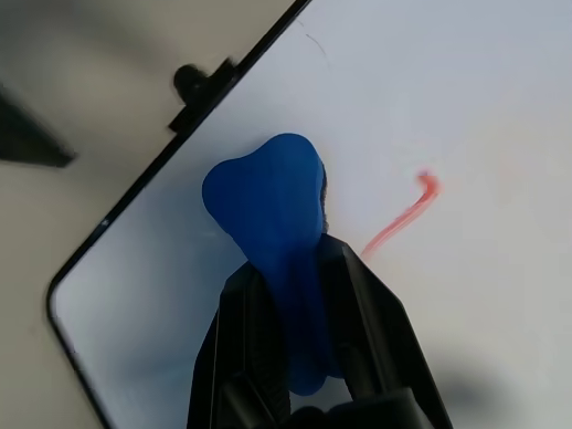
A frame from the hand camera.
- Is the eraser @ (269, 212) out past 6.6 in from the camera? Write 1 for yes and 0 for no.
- 0
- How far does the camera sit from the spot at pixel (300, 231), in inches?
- 5 in
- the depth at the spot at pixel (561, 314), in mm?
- 134 mm
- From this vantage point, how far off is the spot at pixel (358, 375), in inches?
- 3 in
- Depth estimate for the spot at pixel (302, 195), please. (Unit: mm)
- 124 mm
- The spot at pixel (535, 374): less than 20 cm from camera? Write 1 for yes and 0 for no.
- 1
